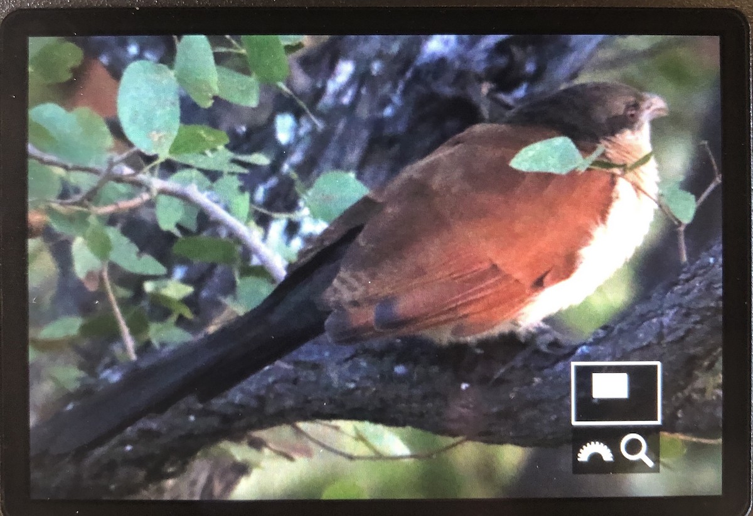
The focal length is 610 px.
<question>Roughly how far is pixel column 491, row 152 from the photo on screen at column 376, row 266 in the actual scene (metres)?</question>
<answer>Roughly 0.016m.</answer>
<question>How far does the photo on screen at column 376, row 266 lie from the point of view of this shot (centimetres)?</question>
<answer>Roughly 6.0cm.</answer>
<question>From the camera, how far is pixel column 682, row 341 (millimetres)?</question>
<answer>Roughly 61mm.</answer>
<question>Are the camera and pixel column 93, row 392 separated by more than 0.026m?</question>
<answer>Yes.</answer>
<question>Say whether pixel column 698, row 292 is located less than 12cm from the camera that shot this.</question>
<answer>Yes.</answer>
